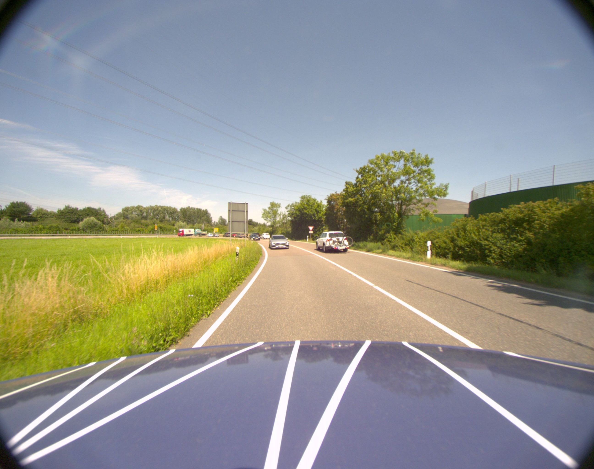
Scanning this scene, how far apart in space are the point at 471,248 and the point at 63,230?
383 ft

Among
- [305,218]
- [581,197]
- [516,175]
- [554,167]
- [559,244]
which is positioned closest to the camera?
[559,244]

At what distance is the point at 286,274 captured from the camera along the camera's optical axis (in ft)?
28.8

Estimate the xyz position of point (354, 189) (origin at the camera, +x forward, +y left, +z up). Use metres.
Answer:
(21.08, -5.65, 4.73)

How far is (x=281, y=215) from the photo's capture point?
60382 millimetres

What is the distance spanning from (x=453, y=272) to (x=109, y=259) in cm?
2752

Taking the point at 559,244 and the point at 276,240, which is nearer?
the point at 559,244

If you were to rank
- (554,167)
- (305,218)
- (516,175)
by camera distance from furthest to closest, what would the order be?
(305,218), (516,175), (554,167)

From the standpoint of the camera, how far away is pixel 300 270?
9464mm

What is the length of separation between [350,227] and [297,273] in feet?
56.8

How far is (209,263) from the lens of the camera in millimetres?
10628

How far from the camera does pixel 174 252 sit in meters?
28.2

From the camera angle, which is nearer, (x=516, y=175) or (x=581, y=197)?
(x=581, y=197)

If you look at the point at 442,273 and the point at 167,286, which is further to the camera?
the point at 442,273

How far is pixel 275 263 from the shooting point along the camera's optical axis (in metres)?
11.8

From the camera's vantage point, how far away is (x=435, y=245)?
1167 cm

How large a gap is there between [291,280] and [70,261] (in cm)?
2275

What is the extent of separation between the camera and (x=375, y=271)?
28.6ft

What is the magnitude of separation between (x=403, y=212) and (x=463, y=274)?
1025 centimetres

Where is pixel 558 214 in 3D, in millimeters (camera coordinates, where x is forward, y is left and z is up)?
(7183, -8955, 756)

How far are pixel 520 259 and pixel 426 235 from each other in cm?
580

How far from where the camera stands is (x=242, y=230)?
19.6 m

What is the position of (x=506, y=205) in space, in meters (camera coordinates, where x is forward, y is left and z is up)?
(17.98, -17.93, 2.67)
